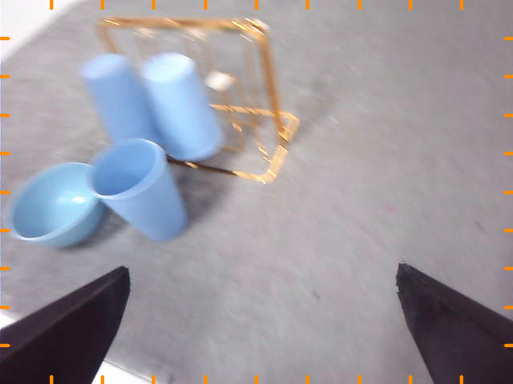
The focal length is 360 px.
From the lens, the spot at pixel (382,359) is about 32.0 cm away.
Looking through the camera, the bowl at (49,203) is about 48.8 cm away.
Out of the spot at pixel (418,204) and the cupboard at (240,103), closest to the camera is the spot at pixel (418,204).
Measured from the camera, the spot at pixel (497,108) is 47.4 cm away.
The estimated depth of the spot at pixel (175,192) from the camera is 41.2 cm.
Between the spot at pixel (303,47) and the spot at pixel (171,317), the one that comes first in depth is the spot at pixel (171,317).
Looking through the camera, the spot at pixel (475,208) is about 39.2 cm away.
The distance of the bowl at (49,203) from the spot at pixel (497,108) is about 60.6 cm.
